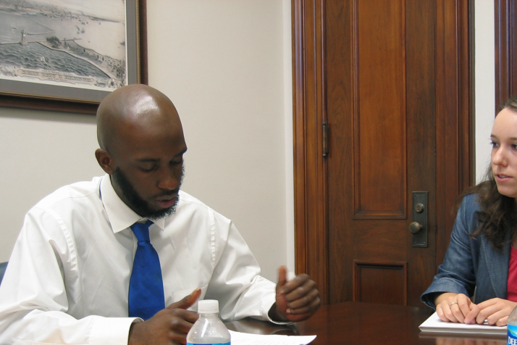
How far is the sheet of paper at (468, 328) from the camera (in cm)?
132.4
